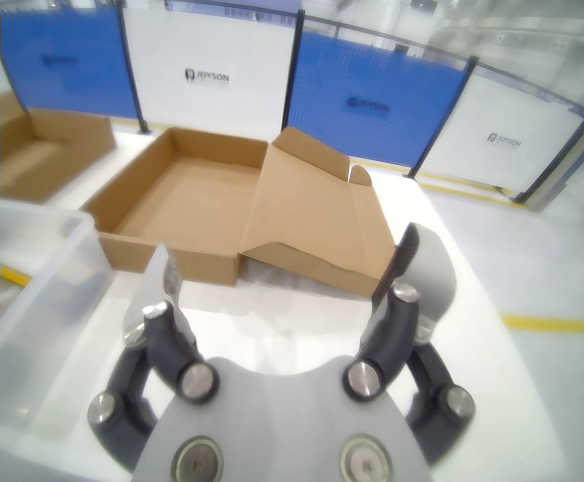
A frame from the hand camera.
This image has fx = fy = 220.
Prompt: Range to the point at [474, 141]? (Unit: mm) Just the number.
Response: 2212

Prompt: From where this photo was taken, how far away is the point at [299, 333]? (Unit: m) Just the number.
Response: 0.269

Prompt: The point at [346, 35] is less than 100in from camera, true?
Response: yes

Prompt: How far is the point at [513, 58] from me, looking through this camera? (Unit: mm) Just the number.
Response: 1687

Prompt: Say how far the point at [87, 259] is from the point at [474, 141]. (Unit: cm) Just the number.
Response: 312.6

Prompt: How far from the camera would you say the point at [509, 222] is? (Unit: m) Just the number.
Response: 2.217

